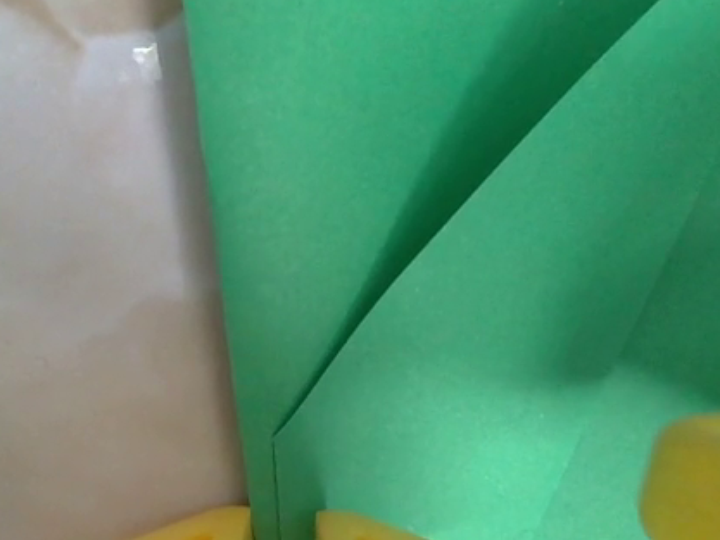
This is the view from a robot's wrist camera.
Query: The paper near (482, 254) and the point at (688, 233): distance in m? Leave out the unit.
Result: 0.036
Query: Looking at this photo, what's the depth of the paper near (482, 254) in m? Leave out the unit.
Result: 0.090
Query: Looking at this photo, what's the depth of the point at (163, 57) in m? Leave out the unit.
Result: 0.069
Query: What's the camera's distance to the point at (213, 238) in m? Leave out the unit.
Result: 0.077
